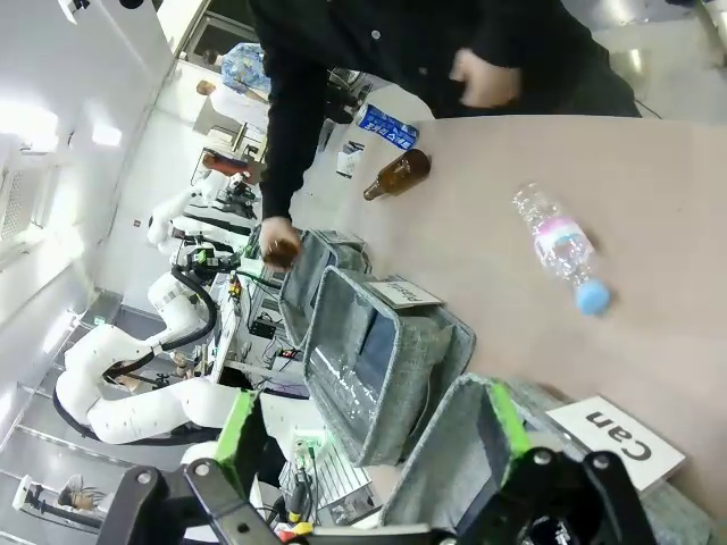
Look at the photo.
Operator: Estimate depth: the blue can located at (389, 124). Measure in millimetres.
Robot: I'd say 787 millimetres.
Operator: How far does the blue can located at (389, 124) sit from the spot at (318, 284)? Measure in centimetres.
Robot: My estimate is 45 centimetres.
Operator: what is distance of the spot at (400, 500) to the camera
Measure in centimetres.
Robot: Around 41 centimetres.
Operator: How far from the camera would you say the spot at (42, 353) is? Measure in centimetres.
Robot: About 355 centimetres.
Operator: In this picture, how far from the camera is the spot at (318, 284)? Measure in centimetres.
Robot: That's 104 centimetres.
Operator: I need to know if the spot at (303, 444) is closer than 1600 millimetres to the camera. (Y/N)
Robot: Y
